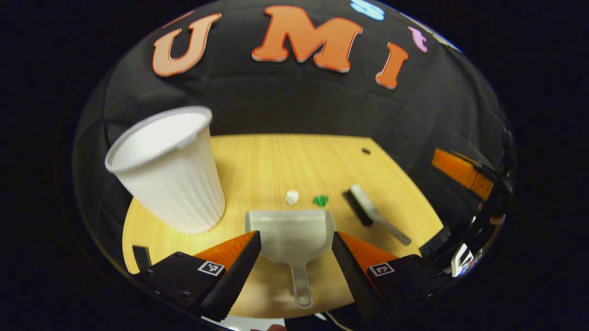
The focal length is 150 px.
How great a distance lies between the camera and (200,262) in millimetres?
63

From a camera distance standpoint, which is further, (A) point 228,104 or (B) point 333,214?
(A) point 228,104

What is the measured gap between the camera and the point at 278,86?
0.474 metres

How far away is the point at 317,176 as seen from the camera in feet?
1.485

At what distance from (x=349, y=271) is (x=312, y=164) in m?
0.426

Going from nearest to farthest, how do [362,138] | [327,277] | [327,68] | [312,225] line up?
[327,277] → [312,225] → [327,68] → [362,138]

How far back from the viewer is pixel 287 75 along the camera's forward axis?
44.4cm

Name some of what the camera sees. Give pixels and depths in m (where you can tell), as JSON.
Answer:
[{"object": "wooden desktop", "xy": [285, 161], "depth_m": 0.498}, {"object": "pale dustpan", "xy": [291, 236], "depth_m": 0.288}, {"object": "white ribbed garbage bin", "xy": [171, 168]}, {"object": "white scrap", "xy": [291, 197], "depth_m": 0.353}, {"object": "green scrap", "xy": [320, 200], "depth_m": 0.369}, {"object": "small broom", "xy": [373, 213], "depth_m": 0.313}]

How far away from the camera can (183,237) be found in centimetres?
24.2

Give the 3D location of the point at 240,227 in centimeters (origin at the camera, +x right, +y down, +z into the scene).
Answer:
(-12.1, 15.4, 29.6)

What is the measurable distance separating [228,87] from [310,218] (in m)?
0.571

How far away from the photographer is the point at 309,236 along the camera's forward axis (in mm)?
288

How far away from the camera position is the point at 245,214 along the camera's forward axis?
0.310 m

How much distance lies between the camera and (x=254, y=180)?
41.4 centimetres

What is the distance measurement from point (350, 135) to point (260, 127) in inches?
17.77

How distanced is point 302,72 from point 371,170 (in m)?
0.496

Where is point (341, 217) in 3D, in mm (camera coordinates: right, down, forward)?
(120, 142, 339)

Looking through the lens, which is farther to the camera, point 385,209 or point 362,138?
point 362,138
